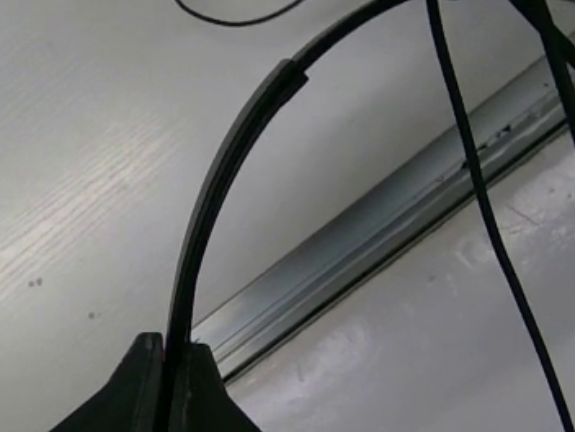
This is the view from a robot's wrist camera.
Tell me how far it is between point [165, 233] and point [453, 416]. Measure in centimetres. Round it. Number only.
21
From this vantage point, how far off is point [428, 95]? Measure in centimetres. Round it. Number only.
40
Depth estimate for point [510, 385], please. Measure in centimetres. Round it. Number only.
41
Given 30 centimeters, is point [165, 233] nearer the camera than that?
no
